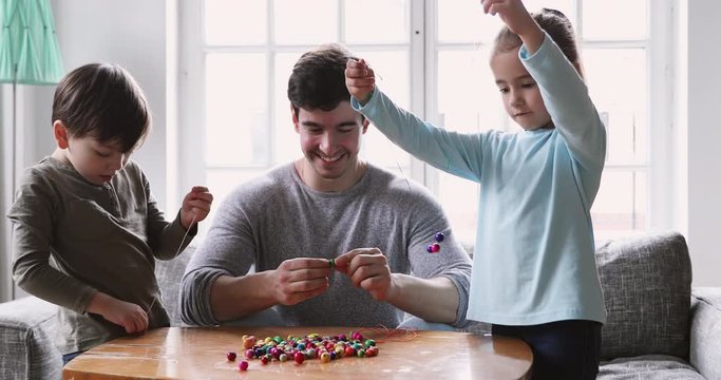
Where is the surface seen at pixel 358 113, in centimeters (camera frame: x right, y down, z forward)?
(0, -17, 215)

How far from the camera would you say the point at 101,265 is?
193 centimetres

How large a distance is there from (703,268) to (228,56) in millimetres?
1763

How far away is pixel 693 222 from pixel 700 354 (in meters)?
0.69

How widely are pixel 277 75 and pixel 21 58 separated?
0.87 meters

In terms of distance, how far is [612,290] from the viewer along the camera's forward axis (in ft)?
8.54

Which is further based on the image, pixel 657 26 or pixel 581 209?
pixel 657 26

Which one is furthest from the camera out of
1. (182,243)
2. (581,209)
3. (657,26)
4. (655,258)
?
(657,26)

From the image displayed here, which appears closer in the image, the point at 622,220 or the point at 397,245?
the point at 397,245

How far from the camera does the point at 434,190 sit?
3.29 metres

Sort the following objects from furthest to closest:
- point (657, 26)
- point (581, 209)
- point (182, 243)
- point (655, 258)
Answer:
point (657, 26), point (655, 258), point (182, 243), point (581, 209)

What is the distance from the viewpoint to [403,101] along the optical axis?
332cm

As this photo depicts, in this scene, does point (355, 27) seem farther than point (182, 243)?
Yes

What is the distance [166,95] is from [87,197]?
1.32 m

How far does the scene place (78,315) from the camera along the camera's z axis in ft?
6.36

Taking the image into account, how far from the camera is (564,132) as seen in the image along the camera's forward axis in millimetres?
1615

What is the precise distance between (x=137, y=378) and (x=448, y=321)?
77cm

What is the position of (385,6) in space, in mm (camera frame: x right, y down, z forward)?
(88, -639, 3328)

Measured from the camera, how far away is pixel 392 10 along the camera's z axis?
333 centimetres

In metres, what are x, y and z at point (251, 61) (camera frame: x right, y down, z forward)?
(-0.39, -0.46, 3.38)

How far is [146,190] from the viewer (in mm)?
2166

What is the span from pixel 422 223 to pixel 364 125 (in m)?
0.27

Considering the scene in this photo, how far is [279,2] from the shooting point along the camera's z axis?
3.37 m
